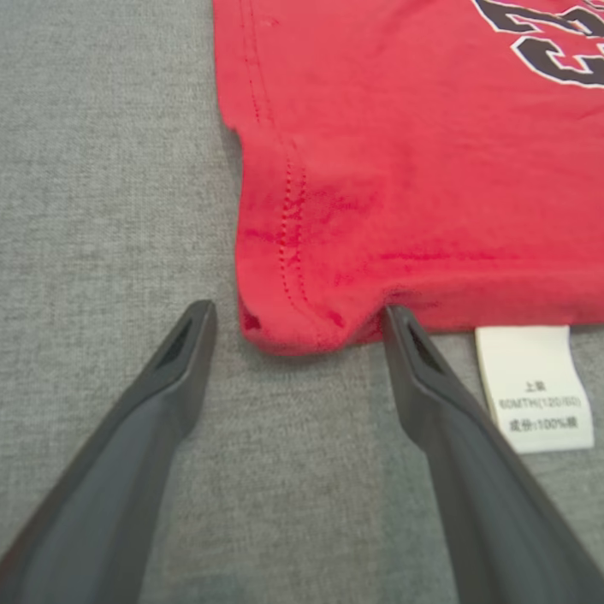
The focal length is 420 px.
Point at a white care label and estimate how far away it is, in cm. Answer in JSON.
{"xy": [537, 386], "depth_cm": 10.2}
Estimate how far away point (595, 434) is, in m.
0.100
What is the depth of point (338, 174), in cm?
12.1
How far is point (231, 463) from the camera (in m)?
0.088
